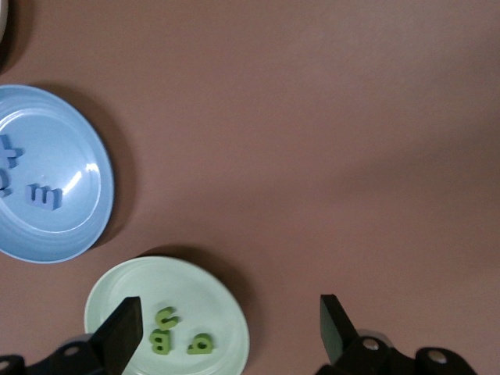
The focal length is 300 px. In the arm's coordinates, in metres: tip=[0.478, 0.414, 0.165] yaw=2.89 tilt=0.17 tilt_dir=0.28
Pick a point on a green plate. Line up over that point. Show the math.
Green plate: at (166, 281)
Where the gripper would land: (263, 212)
Offset right in the picture ~ -0.115 m
Offset up in the picture ~ -0.087 m
Picture right, in the arm's axes = (cos(yaw), sin(yaw)) = (cos(2.89), sin(2.89)) = (-0.969, 0.249)
Picture up, in the arm's axes = (-sin(yaw), cos(yaw)) = (-0.249, -0.969)
Move = offset right * picture right + offset up * picture up = -0.115 * (-0.969, 0.249) + (-0.087) * (-0.249, -0.969) = (0.133, 0.056) m
New position = tip + move = (0.478, 0.414) + (0.133, 0.056) = (0.611, 0.470) m
Distance to move = sqrt(0.133**2 + 0.056**2) = 0.144 m
Already lined up (within 0.02 m)? 0.144 >= 0.02, so no
